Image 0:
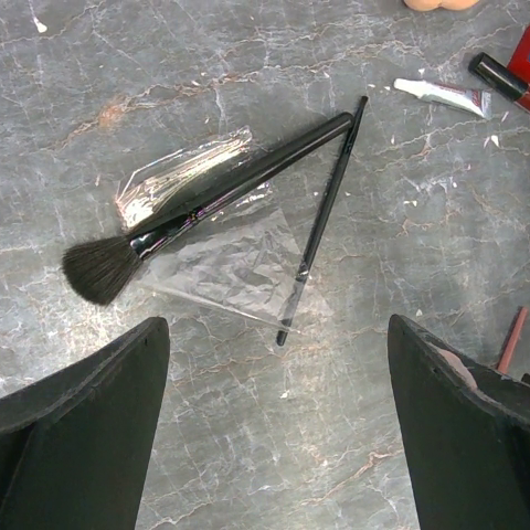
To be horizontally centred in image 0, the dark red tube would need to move left.
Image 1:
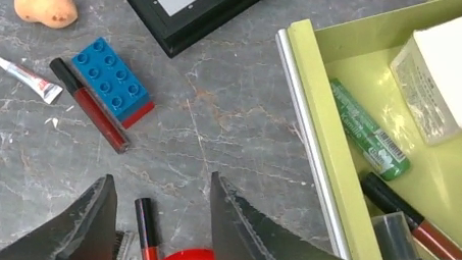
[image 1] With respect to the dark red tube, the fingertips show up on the right side of the frame.
